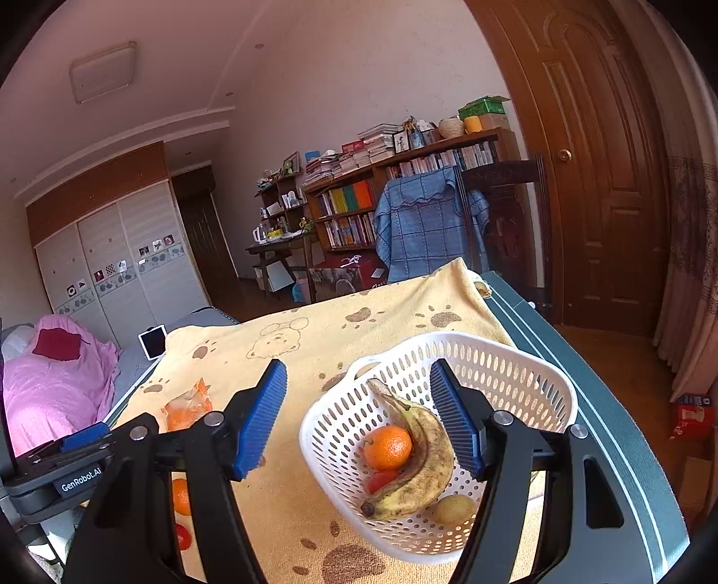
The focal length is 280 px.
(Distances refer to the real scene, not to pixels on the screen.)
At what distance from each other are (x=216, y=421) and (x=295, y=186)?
2.862 metres

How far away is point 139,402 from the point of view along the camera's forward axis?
0.358 meters

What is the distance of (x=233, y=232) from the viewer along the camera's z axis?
182.72 inches

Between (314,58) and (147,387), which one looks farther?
(314,58)

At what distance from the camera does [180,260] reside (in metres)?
3.223

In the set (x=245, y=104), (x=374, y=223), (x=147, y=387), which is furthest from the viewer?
(x=245, y=104)

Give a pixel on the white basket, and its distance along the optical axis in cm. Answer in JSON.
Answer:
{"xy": [516, 364], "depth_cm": 18.6}

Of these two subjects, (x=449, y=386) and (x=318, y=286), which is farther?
(x=318, y=286)

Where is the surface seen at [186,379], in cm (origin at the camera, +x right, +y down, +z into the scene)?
(-30.8, 15.4, 41.9)

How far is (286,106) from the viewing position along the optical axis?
7.291ft

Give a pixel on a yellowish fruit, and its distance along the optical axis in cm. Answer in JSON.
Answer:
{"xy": [453, 510], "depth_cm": 13.2}

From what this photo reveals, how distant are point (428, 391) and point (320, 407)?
0.361 feet

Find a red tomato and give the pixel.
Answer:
[382, 481]

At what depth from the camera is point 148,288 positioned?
116.40 inches

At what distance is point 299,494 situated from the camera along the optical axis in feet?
0.637

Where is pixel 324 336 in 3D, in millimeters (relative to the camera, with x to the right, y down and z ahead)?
(-50, 66, 439)

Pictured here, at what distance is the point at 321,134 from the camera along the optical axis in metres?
2.054

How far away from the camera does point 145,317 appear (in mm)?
2936

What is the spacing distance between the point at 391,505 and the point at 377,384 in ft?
0.361

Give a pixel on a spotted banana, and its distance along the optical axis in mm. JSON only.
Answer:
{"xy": [420, 458], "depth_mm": 173}

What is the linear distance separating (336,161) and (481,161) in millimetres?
1039
